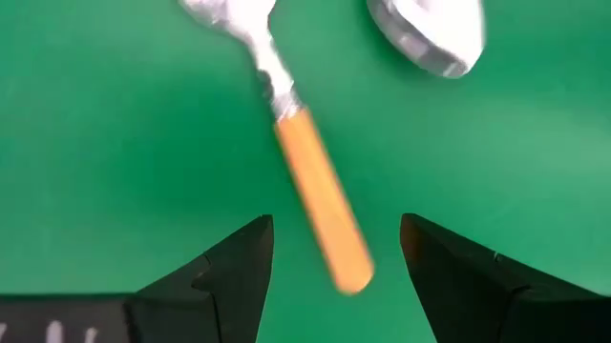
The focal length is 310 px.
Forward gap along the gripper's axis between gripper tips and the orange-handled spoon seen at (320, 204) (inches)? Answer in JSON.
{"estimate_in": 1.2}
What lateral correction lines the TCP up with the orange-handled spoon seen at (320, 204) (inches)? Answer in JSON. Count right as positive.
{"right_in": -0.2}
